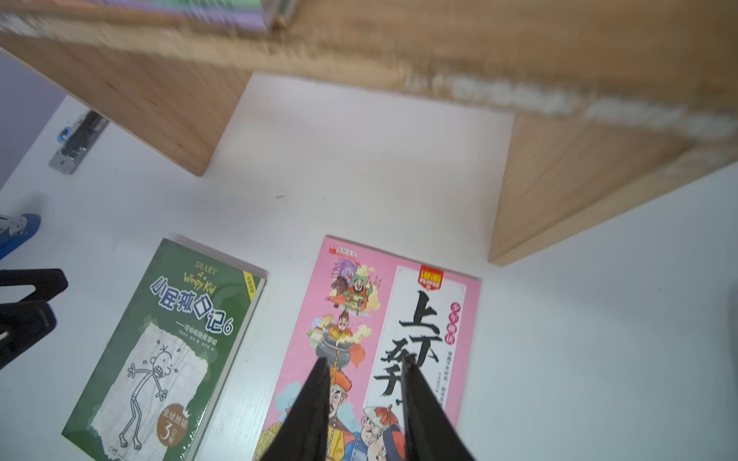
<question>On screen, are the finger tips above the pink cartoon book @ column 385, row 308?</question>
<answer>No.</answer>
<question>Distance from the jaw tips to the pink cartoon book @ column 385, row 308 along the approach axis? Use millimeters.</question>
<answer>Roughly 141 millimeters ahead of the tips.</answer>
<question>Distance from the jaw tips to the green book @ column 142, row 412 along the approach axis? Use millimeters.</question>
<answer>Roughly 96 millimeters ahead of the tips.</answer>
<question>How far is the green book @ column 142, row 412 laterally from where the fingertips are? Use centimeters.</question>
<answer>Close to 23.2 centimeters to the left.</answer>
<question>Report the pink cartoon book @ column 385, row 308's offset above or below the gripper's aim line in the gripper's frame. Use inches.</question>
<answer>Go 4.0 inches down.</answer>
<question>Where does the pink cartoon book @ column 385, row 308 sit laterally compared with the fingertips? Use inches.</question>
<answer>Maybe 0.9 inches to the right.</answer>
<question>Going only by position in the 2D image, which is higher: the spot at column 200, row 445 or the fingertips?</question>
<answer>The fingertips are higher in the 2D image.</answer>
